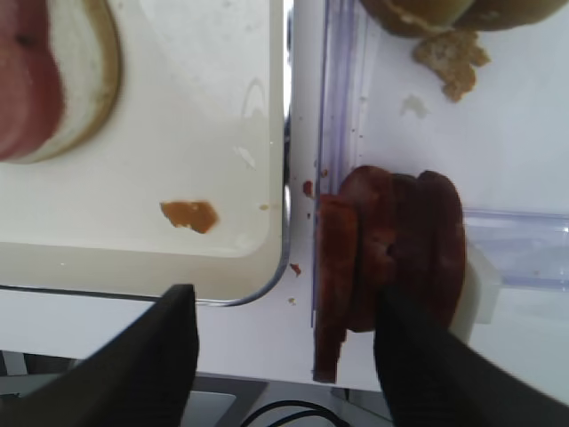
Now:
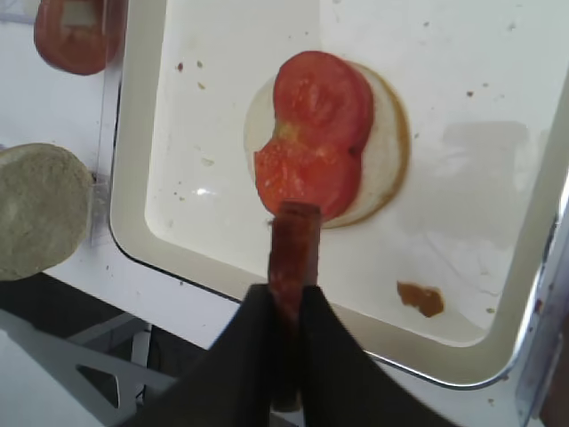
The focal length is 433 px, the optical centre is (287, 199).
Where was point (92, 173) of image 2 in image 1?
out of view
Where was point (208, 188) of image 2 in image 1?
out of view
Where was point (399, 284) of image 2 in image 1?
[163, 204]
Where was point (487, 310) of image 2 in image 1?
[260, 207]
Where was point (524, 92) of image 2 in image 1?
out of view
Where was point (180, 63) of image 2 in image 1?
out of view
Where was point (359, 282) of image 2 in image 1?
[117, 215]
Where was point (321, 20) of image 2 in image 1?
out of view
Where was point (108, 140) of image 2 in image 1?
out of view
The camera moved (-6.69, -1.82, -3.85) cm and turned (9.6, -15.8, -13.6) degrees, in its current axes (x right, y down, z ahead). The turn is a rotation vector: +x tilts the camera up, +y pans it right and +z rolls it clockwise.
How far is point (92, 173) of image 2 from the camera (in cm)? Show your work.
Same point in image 1: out of view, so can't triangulate
Depth ≈ 32.9 cm
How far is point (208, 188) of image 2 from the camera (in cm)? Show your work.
Same point in image 1: out of view, so can't triangulate
Depth ≈ 28.7 cm
